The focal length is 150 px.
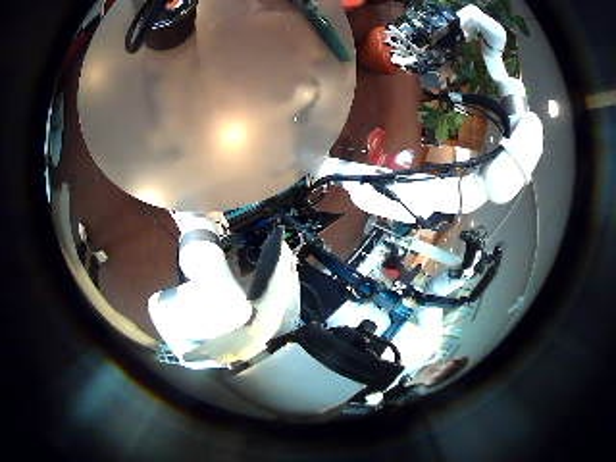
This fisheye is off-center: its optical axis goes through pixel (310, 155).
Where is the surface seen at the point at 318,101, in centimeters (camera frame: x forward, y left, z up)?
(44.5, -2.6, 17.5)

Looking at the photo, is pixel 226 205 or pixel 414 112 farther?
pixel 414 112

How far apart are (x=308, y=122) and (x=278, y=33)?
272 mm

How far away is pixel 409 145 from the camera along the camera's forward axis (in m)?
4.029

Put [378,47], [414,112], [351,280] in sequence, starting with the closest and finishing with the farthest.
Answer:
[351,280], [378,47], [414,112]

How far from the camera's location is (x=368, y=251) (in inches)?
114.08

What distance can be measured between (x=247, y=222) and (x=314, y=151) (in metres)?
0.332

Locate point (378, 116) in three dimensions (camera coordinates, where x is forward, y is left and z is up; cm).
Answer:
(232.6, -116.9, 68.8)

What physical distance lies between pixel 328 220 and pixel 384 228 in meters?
3.326

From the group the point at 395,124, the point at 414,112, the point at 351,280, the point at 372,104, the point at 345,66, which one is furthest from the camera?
the point at 414,112

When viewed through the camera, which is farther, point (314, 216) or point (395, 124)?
point (395, 124)

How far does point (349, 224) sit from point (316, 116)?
241.0 centimetres

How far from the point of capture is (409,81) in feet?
11.090

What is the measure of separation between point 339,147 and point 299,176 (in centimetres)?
140.1

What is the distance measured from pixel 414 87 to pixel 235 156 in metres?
5.606

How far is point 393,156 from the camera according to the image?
157.9 centimetres

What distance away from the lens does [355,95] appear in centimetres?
180.9

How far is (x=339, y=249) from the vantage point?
2.364 meters

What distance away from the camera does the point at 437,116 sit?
1436mm

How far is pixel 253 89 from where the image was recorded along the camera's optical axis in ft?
1.021

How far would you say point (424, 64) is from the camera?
22.2 centimetres

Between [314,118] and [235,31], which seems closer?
[235,31]

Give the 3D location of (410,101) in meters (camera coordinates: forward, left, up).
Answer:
(3.662, -3.025, 1.665)
